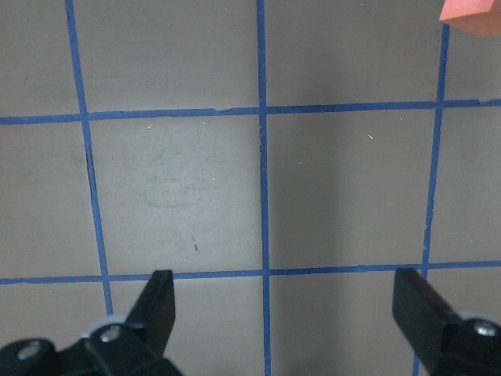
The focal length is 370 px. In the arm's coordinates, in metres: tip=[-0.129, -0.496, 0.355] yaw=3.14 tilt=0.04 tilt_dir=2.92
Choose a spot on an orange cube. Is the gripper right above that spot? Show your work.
Orange cube: pixel (473, 16)
Going straight down, the gripper lands at: (261, 159)
Error right in the picture ~ 0.178 m
Error up in the picture ~ 0.145 m
Picture right, in the arm's axes = (cos(yaw), sin(yaw)) = (cos(3.14), sin(3.14)) = (-1.000, 0.002)
Picture up, in the arm's axes = (-sin(yaw), cos(yaw)) = (-0.002, -1.000)
Move = error right * picture right + error up * picture up = 0.178 * (-1.000, 0.002) + 0.145 * (-0.002, -1.000) = (-0.178, -0.145) m
New position = tip + move = (-0.129, -0.496) + (-0.178, -0.145) = (-0.307, -0.641) m
Distance to move = sqrt((-0.178)**2 + (-0.145)**2) = 0.230 m
Lined up (within 0.02 m)? 0.230 >= 0.02, so no
